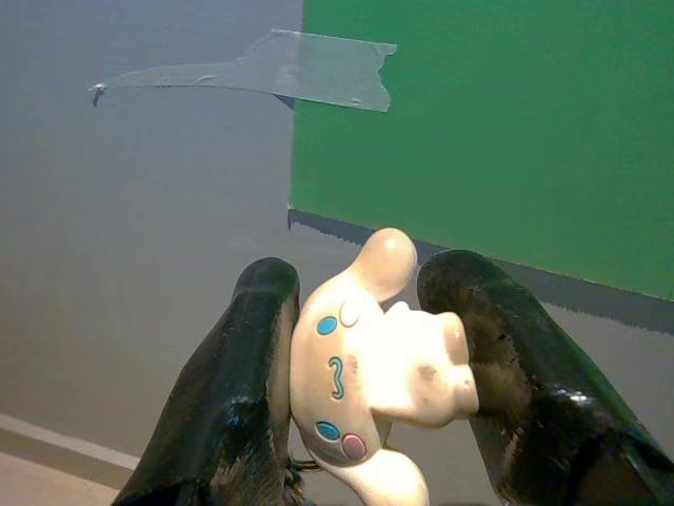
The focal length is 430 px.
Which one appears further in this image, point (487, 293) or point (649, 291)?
point (649, 291)

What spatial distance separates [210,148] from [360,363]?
324mm

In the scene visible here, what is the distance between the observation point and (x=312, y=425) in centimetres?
7.7

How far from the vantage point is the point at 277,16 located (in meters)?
0.294

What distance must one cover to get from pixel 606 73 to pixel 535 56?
0.042m

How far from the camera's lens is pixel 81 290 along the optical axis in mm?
505

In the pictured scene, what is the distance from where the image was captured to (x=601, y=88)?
25.9cm

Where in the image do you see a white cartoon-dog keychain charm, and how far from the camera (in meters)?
[370,364], 0.076 meters

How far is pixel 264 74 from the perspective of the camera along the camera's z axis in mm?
316

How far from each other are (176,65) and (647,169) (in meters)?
0.343

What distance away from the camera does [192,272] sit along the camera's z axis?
0.439m

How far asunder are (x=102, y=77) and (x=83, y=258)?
0.704ft

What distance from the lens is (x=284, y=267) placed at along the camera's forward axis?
0.305 ft

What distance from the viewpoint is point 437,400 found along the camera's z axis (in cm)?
7.3

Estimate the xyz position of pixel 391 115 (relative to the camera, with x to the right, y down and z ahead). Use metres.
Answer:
(0.038, -0.094, 0.302)

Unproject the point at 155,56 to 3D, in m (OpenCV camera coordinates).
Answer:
(-0.143, -0.151, 0.334)

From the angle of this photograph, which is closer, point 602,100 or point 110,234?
point 602,100

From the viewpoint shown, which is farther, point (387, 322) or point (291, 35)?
point (291, 35)
